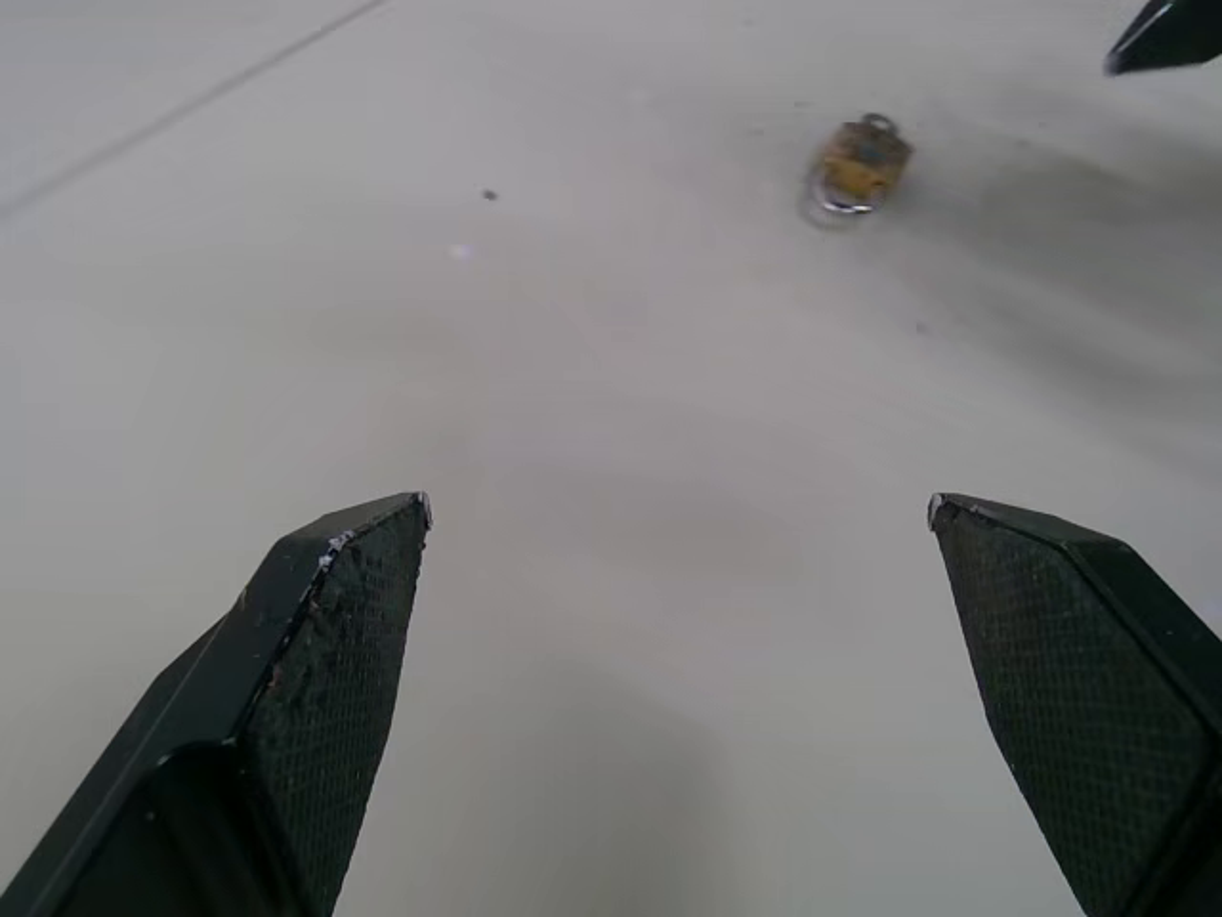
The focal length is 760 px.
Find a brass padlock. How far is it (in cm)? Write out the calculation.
Position in the image: (860, 167)
Endpoints: (829, 145), (891, 190)
Apparent span = sqrt((891 - 829)^2 + (190 - 145)^2) = 77 px
True span: about 2.3 cm
Depth = focal length * true span / apparent span = 760 * 2.3 / 77 = 22.7 cm
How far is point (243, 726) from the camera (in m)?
0.06
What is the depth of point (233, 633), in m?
0.06
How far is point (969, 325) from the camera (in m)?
0.19
